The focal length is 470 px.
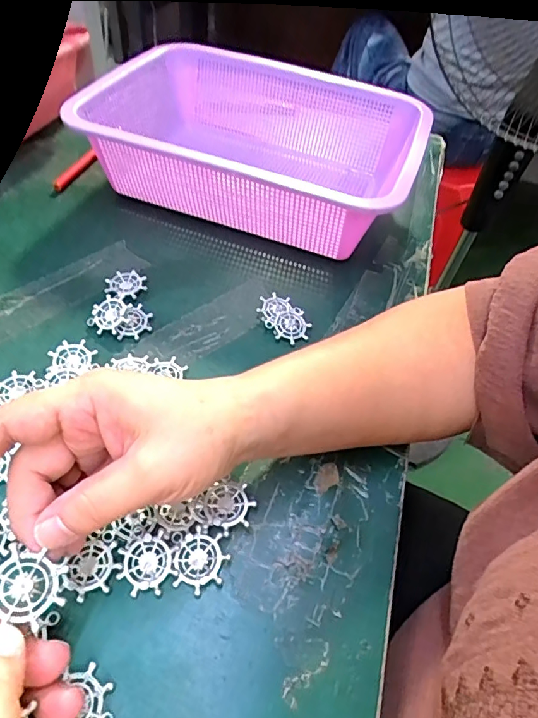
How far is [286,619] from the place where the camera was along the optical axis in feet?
0.80

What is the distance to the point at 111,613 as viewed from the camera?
23.8cm

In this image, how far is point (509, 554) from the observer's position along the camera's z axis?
0.715ft

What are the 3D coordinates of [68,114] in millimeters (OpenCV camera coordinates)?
(-166, -203, 390)

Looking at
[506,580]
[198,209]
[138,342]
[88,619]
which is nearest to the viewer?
[506,580]

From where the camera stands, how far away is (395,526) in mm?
280

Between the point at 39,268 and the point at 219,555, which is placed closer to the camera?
the point at 219,555

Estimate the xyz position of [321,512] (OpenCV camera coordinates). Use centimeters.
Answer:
(3.1, 9.2, 28.0)

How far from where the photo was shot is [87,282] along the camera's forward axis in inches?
15.08

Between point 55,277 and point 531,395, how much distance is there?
35.5 centimetres

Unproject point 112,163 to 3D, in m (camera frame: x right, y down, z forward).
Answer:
(-0.139, -0.173, 0.417)

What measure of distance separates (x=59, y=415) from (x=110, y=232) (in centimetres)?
27.4

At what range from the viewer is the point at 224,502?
27.1 centimetres

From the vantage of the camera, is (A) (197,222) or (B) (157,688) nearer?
(B) (157,688)

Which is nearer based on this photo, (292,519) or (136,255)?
(292,519)

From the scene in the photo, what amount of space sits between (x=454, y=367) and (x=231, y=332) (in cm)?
16.7

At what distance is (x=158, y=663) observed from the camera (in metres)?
0.23

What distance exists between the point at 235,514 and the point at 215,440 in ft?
0.25

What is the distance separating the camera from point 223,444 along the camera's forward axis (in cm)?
21.4

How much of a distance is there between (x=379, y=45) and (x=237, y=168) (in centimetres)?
84.6

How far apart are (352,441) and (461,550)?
8.0 cm

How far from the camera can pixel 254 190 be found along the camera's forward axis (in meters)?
0.38

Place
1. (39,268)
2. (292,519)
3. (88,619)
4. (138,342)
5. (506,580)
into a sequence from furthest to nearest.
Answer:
(39,268) > (138,342) > (292,519) > (88,619) > (506,580)
